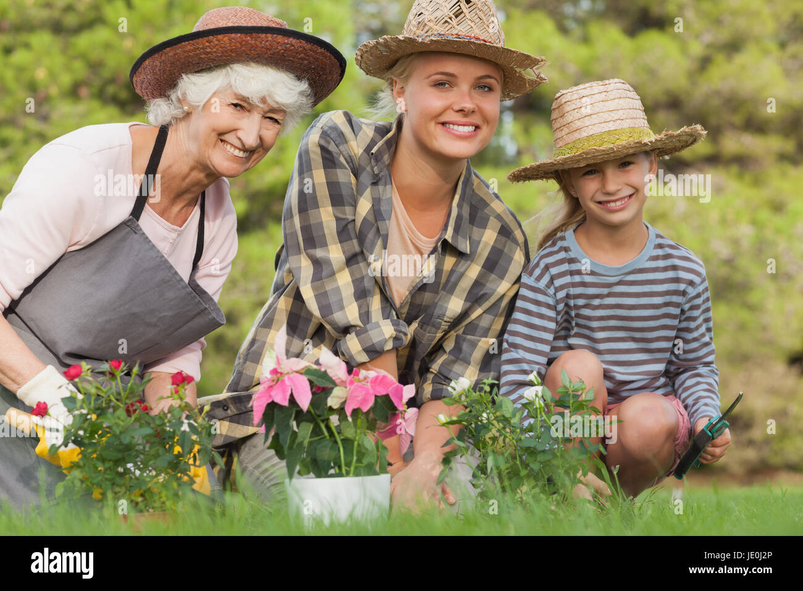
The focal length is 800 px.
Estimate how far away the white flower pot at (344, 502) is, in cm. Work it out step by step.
Opposite edges: (287, 502), (390, 498)
Physical size ≈ 25.5 cm
Apparent size = √((390 - 287)² + (502 - 498)²) = 103 px
Distance = focal length · physical size / apparent size = 800 · 25.5 / 103 = 198.1 cm
